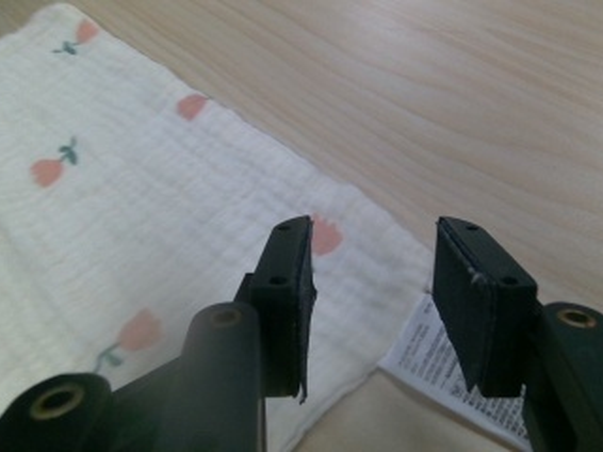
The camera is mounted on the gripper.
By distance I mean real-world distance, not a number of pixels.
From the spot at x=560, y=326 to the spot at x=23, y=181 it is 22.3 centimeters.
The depth at the spot at x=259, y=74 is 21.1 centimeters.
The spot at x=313, y=127 lies at roughly 19.0 centimeters from the camera.
